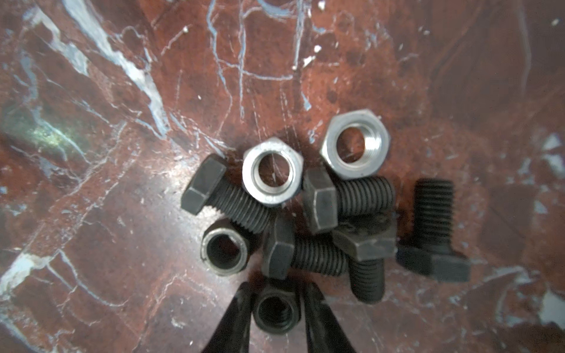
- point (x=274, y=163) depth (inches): 3.6
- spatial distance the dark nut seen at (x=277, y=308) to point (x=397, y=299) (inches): 2.2
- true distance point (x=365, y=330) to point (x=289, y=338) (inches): 1.5
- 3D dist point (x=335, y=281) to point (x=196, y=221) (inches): 2.8
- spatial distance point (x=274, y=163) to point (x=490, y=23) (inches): 3.9
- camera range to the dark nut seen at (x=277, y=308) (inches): 3.7
